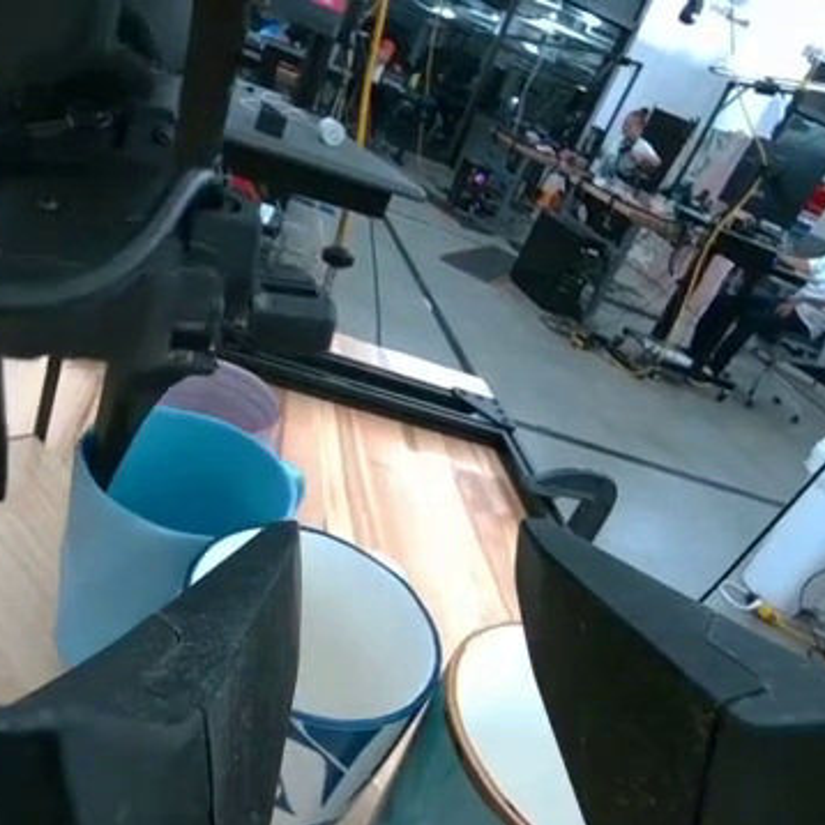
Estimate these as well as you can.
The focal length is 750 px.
Query: As the camera sees it, on which side, right or left, is the white blue-rimmed mug at pixel <369, 637> free to be touched without a sideways swipe also catching the blue mug at pixel <206, 485>?
Result: right
Query: Assuming grippers parked at each side edge of the image and the closer one picks things up, will the left gripper pick up the blue mug at pixel <206, 485>?
Result: yes
